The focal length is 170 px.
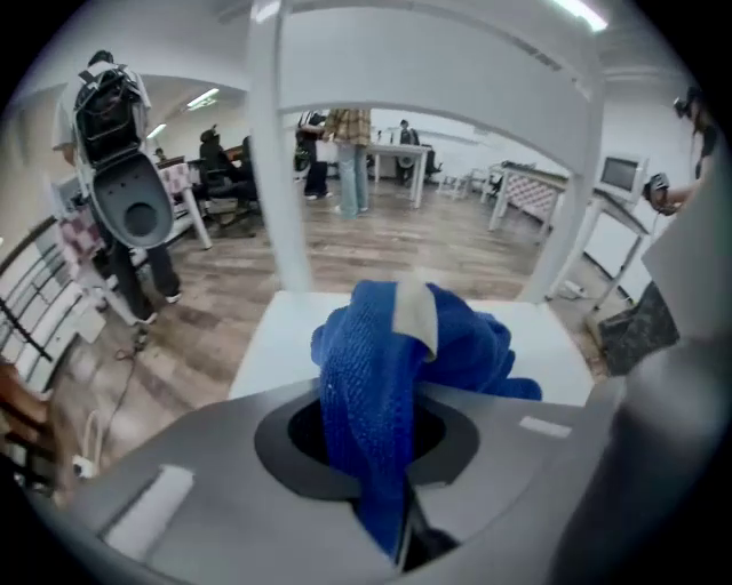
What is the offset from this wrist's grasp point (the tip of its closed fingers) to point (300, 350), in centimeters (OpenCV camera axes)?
(-6.4, 0.3, 3.8)

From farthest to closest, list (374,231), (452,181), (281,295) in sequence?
(452,181)
(374,231)
(281,295)

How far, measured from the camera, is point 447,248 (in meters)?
1.233

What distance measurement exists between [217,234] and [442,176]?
5.013m

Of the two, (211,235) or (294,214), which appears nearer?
(294,214)

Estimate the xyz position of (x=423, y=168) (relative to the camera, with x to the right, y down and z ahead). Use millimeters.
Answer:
(740, -1442, 1746)

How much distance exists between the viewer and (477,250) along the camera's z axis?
48.90 inches

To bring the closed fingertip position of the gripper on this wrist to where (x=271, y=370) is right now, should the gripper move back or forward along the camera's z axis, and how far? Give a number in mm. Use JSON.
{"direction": "forward", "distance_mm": 22}

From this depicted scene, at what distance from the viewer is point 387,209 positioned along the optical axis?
195.4 centimetres

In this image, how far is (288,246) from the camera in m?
0.168

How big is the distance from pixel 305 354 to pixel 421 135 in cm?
547.4

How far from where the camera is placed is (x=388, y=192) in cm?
276.0

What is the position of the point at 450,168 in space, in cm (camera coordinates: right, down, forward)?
(239.6, -328.0, 381.7)

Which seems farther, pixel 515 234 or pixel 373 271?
pixel 515 234

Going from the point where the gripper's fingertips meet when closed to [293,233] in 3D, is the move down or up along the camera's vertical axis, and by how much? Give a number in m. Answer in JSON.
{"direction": "up", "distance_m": 0.110}

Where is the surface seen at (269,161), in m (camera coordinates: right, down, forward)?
(-0.078, -0.108, 0.116)

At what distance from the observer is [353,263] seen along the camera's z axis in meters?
1.039

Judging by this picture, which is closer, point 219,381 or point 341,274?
point 219,381

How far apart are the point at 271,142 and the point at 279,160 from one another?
0.017 metres

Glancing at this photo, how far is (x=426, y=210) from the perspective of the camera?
6.568 feet

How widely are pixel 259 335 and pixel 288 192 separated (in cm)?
14.3

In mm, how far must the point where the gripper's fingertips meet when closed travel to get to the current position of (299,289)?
135

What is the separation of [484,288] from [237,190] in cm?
195.6

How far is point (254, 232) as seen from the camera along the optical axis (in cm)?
141.3

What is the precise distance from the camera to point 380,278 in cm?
93.4

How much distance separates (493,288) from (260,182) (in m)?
1.166

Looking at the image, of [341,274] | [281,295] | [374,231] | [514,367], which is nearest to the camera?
[514,367]
